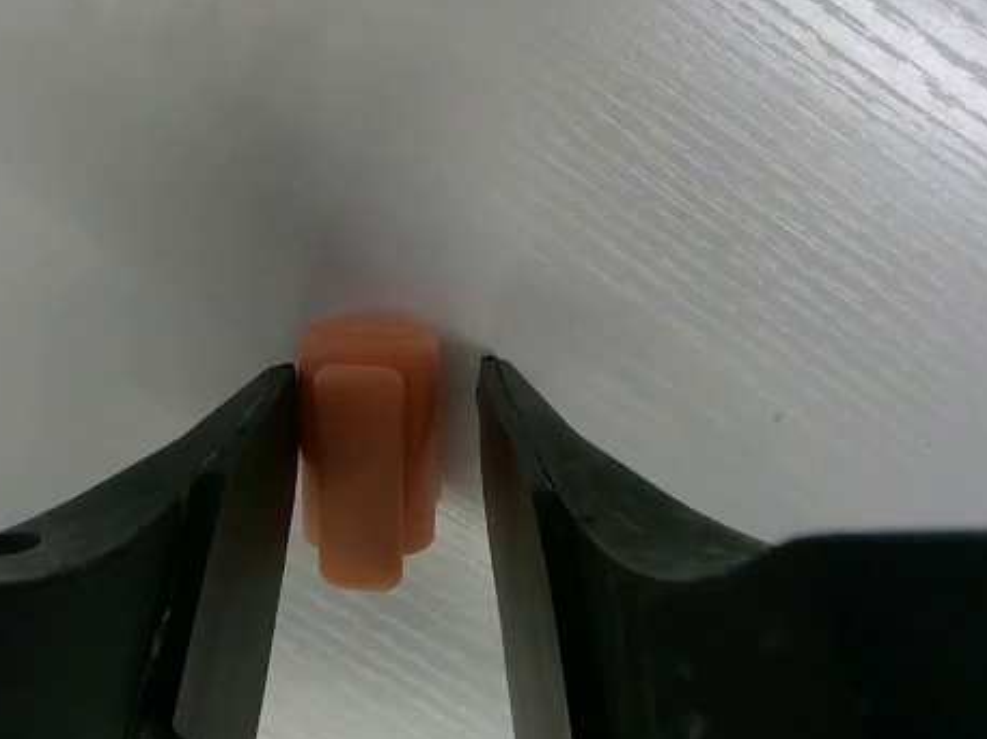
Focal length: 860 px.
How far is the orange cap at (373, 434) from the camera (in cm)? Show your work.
True size: about 4.6 cm
Edges: (371, 315), (376, 591)
Apparent size = sqrt((376 - 371)^2 + (591 - 315)^2) = 276 px
Depth = focal length * true size / apparent size = 860 * 4.6 / 276 = 14.3 cm
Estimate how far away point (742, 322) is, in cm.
14.3
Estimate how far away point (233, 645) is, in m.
0.097
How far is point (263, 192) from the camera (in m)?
0.146
